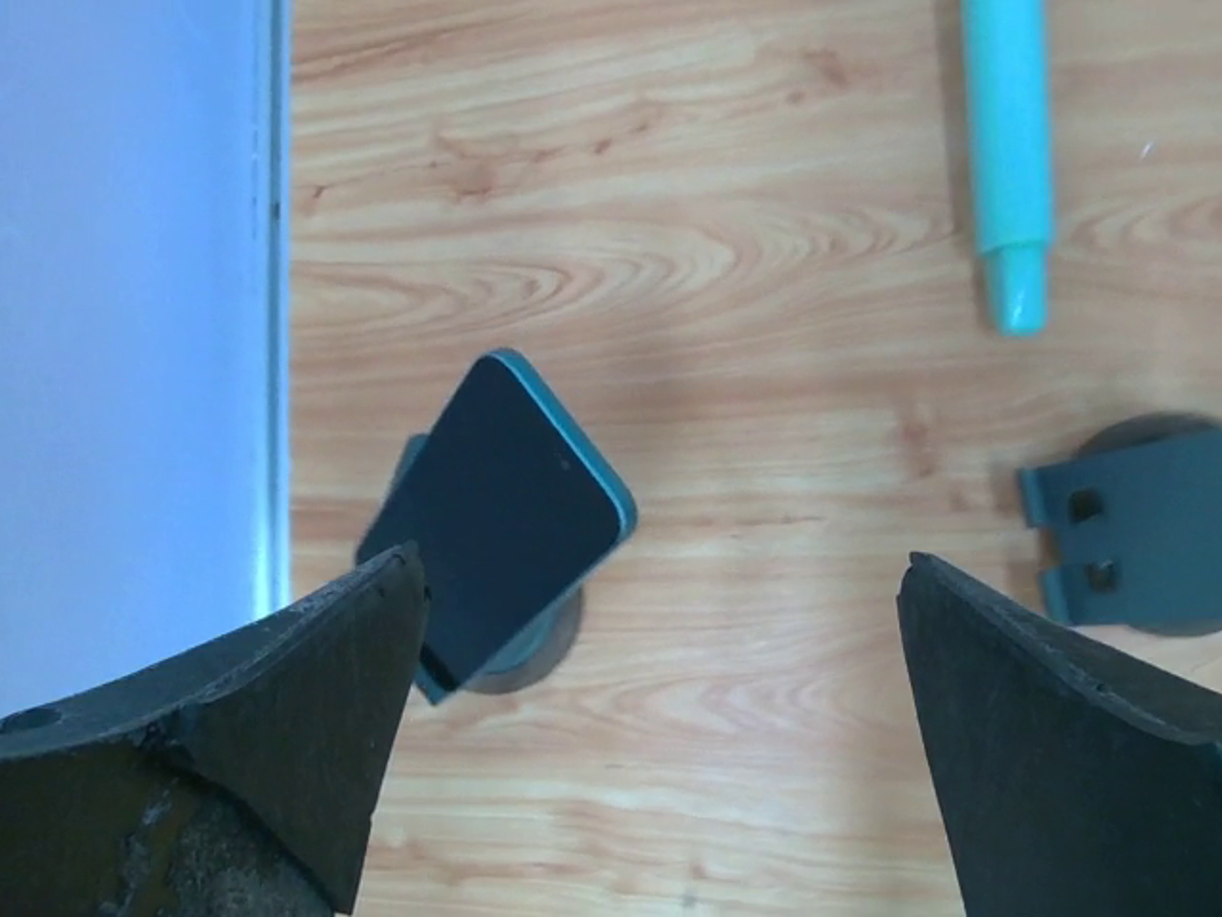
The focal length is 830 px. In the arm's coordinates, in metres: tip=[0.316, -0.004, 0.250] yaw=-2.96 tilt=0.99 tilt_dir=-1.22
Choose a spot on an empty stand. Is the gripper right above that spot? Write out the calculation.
Empty stand: pixel (1182, 532)
Going straight down, the gripper lands at: (787, 543)
Offset right in the picture ~ 0.151 m
Offset up in the picture ~ 0.007 m
Picture right, in the arm's axes = (cos(yaw), sin(yaw)) = (cos(-2.96), sin(-2.96)) = (-0.984, -0.181)
Picture up, in the arm's axes = (-sin(yaw), cos(yaw)) = (0.181, -0.984)
Move = offset right * picture right + offset up * picture up = 0.151 * (-0.984, -0.181) + 0.007 * (0.181, -0.984) = (-0.147, -0.034) m
Target = tip + move = (0.316, -0.004) + (-0.147, -0.034) = (0.169, -0.038) m
Distance to move = sqrt((-0.147)**2 + (-0.034)**2) = 0.151 m
Lined up (within 0.02 m)? 0.151 >= 0.02, so no
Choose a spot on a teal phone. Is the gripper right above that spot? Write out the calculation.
Teal phone: pixel (505, 512)
Going straight down, the gripper lands at: (787, 543)
Offset right in the picture ~ -0.077 m
Offset up in the picture ~ 0.011 m
Picture right, in the arm's axes = (cos(yaw), sin(yaw)) = (cos(-2.96), sin(-2.96)) = (-0.984, -0.181)
Picture up, in the arm's axes = (-sin(yaw), cos(yaw)) = (0.181, -0.984)
Move = offset right * picture right + offset up * picture up = -0.077 * (-0.984, -0.181) + 0.011 * (0.181, -0.984) = (0.078, 0.003) m
Target = tip + move = (0.316, -0.004) + (0.078, 0.003) = (0.394, -0.001) m
Distance to move = sqrt(0.078**2 + 0.003**2) = 0.078 m
Lined up (within 0.02 m)? 0.078 >= 0.02, so no
